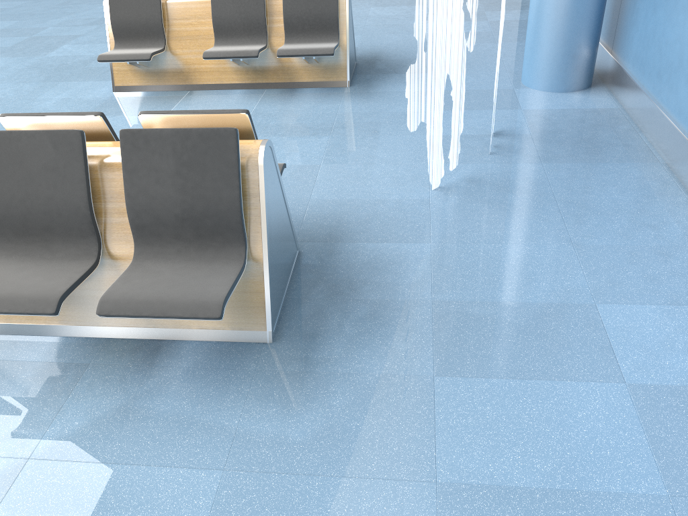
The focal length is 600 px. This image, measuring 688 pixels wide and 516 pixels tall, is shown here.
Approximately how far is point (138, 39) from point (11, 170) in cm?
347

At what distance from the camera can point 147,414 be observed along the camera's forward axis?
2323mm

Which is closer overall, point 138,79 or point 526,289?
point 526,289

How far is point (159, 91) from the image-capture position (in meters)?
5.63

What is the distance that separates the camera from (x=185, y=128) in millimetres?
2376

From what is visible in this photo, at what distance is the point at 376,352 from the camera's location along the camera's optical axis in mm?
2539

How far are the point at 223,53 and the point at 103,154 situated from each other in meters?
2.91

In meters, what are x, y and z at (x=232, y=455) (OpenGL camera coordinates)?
(-0.40, -0.71, -2.14)

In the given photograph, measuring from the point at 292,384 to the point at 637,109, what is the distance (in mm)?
3436

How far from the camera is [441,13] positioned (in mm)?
3144

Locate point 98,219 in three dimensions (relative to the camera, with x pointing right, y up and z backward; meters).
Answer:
(-1.06, 0.17, -2.58)

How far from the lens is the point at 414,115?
3.31 meters

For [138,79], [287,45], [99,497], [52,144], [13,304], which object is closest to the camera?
[99,497]

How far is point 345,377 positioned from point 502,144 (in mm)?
2473

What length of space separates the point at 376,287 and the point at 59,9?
8.86m

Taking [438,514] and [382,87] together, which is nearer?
[438,514]

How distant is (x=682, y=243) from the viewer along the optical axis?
308cm

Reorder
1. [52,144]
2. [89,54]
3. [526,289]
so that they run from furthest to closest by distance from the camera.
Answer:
[89,54] → [526,289] → [52,144]

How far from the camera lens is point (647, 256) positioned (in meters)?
3.00

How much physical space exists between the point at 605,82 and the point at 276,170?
367 centimetres

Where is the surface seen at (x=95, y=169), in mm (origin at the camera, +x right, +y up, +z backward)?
(-1056, 375, -2527)

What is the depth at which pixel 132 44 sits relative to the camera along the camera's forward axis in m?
5.53
